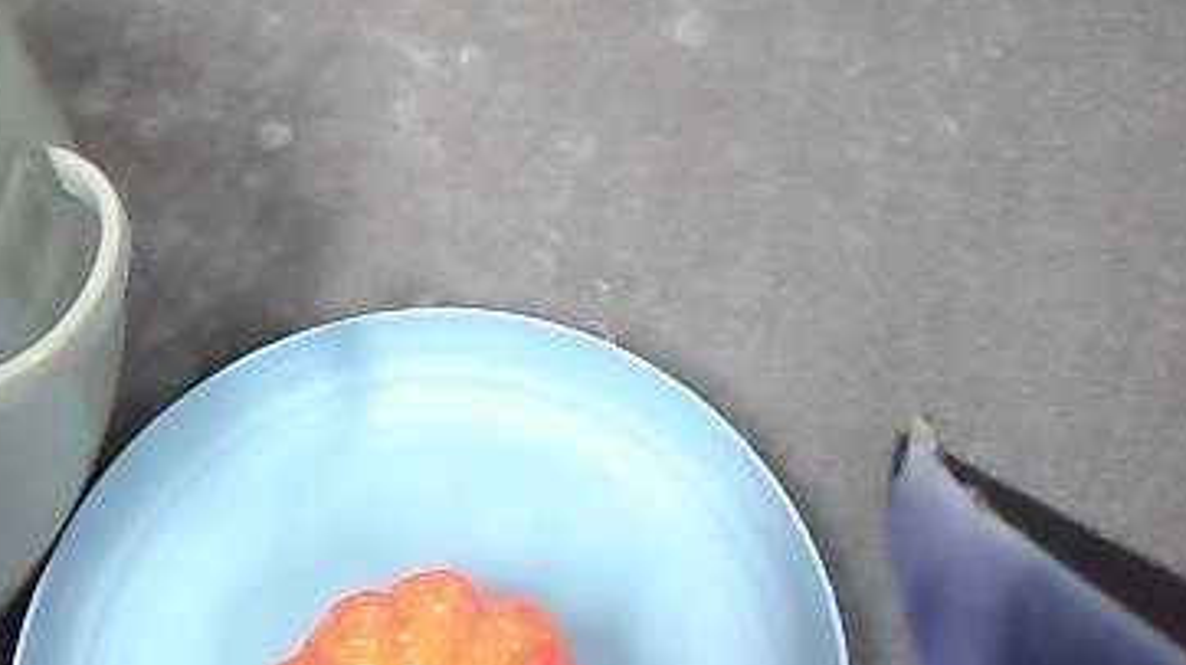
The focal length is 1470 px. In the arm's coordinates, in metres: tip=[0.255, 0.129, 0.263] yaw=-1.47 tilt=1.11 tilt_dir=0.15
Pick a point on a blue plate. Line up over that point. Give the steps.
Blue plate: at (502, 447)
Going straight down, the gripper lands: below the image
Offset right in the image ~ 0.011 m
Offset up in the image ~ 0.150 m
Image right, in the arm's axes = (cos(yaw), sin(yaw)) = (cos(-1.47), sin(-1.47)) = (0.101, -0.995)
Image up, in the arm's axes = (-sin(yaw), cos(yaw)) = (0.995, 0.101)
Move = offset right * image right + offset up * image up = 0.011 * (0.101, -0.995) + 0.150 * (0.995, 0.101) = (0.150, 0.004) m
Goal = tip + move = (0.255, 0.129) + (0.150, 0.004) = (0.405, 0.133) m
Distance to move = sqrt(0.150**2 + 0.004**2) = 0.150 m
Lined up before the move (within 0.02 m)? 0.150 >= 0.02, so no
